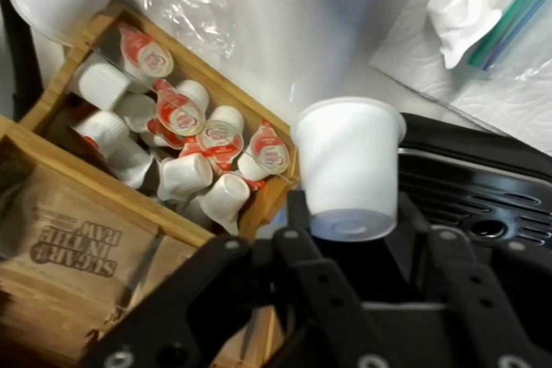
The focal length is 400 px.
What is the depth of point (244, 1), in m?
0.25
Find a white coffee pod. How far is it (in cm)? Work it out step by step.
Location: (185, 172)
Endpoints: (160, 177), (212, 177)
Size in the image = 212 - 160 = 52 px
Real size ≈ 3.9 cm
Depth = focal length × real size / size in the image = 400 × 3.9 / 52 = 30.0 cm
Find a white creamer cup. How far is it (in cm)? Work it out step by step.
Location: (350, 129)
Endpoints: (348, 97), (348, 241)
Size in the image = 241 - 97 = 144 px
Real size ≈ 5.8 cm
Depth = focal length × real size / size in the image = 400 × 5.8 / 144 = 16.1 cm
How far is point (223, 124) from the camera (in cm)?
28.0
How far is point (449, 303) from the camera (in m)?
0.10
